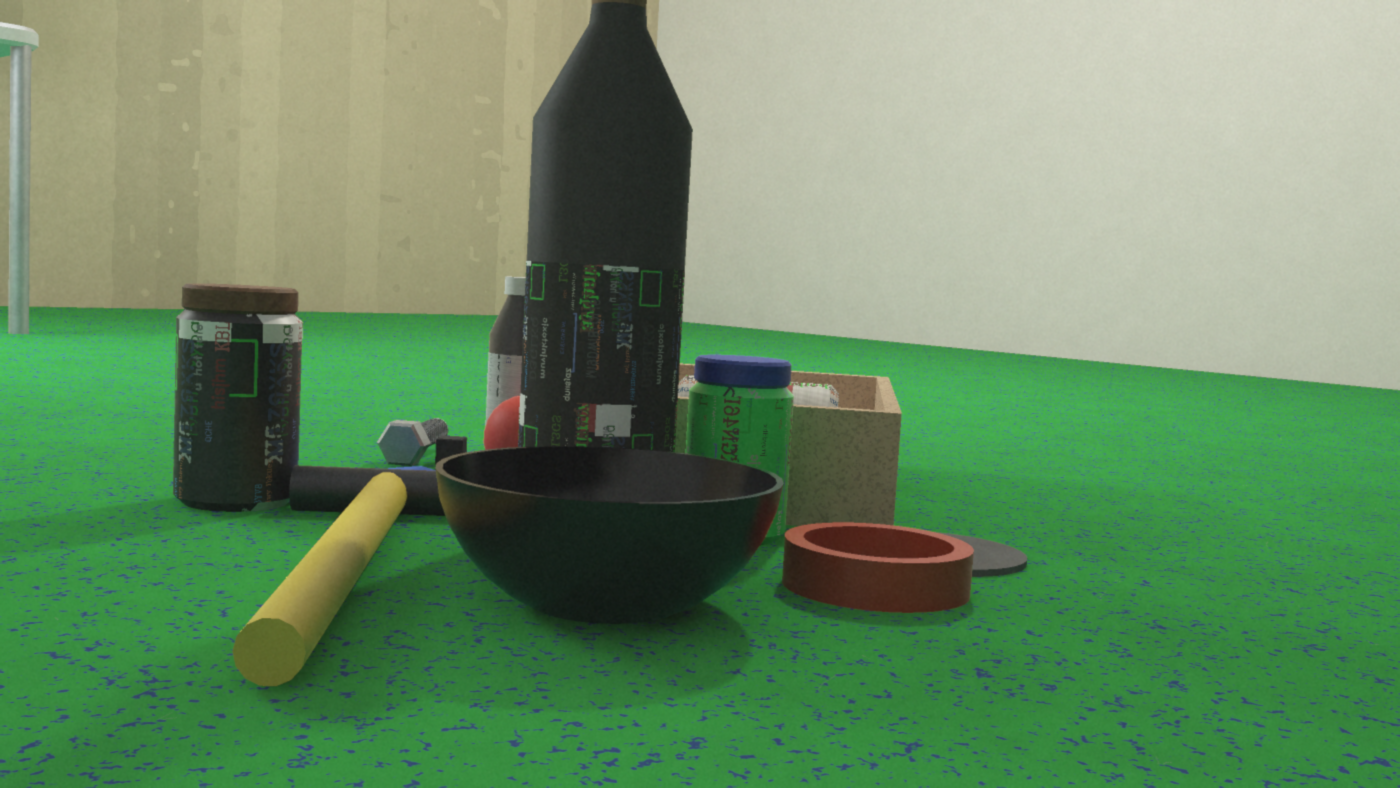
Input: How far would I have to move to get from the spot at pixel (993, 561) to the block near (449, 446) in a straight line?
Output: 429 mm
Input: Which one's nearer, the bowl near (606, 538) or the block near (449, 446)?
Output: the bowl
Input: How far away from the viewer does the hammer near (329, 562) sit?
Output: 544 mm
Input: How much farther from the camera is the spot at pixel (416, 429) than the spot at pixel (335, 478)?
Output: 192 mm
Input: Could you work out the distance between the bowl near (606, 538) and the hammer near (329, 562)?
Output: 122 mm
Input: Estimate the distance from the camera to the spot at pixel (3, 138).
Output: 2659 mm
